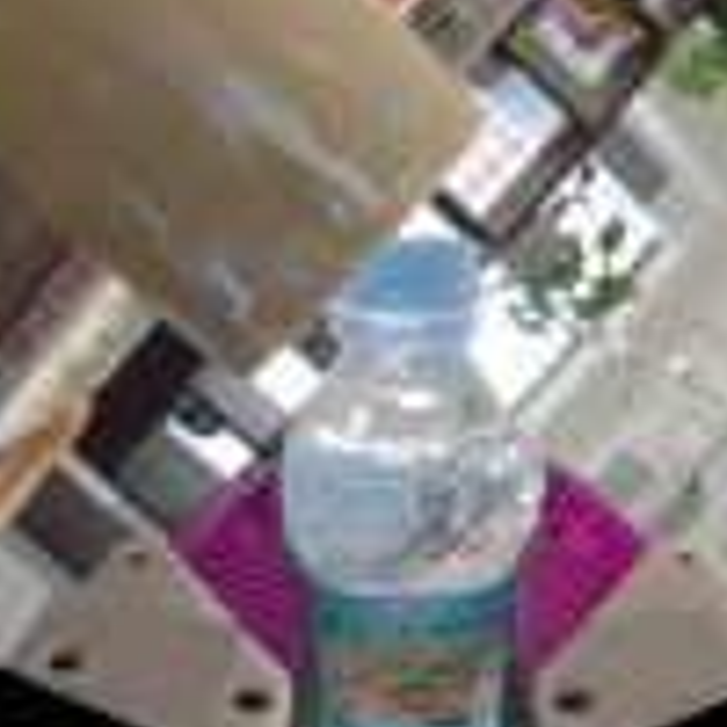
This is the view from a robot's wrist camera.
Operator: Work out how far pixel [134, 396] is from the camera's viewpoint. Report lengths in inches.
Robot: It's 60.7 inches away.
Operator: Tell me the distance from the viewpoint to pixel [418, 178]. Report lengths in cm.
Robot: I'd estimate 9.0 centimeters.
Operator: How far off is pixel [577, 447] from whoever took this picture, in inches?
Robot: Maybe 239.7 inches.
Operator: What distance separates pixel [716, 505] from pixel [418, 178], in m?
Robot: 4.870 meters
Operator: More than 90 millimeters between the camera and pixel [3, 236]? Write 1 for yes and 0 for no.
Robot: 1
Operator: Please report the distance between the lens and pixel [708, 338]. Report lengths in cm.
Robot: It's about 550.5 centimeters away.
